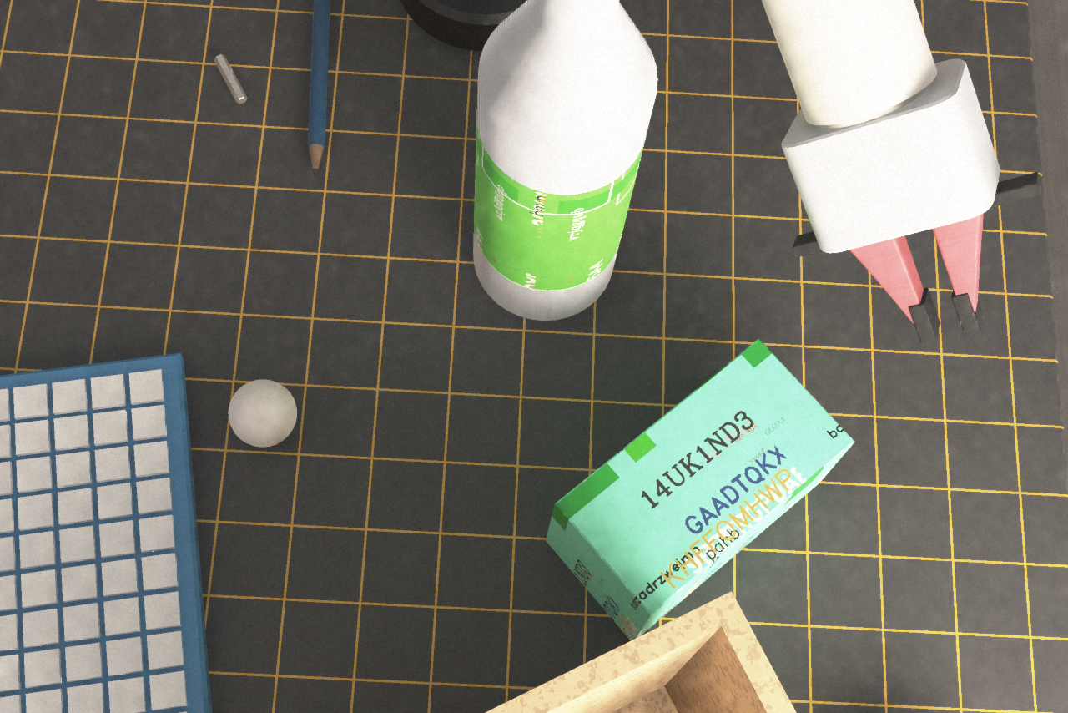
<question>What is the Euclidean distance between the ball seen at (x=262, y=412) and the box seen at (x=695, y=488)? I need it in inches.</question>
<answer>8.5</answer>
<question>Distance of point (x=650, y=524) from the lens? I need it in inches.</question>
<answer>26.9</answer>
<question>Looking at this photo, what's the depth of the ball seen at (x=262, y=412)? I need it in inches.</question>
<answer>29.0</answer>
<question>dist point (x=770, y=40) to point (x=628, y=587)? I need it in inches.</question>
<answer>13.9</answer>
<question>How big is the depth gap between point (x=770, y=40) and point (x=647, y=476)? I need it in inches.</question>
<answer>6.7</answer>
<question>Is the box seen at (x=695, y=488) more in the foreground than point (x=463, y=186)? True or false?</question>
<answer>true</answer>
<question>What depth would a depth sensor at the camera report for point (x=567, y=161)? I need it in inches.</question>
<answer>24.6</answer>
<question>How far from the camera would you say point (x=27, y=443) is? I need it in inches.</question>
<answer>29.2</answer>
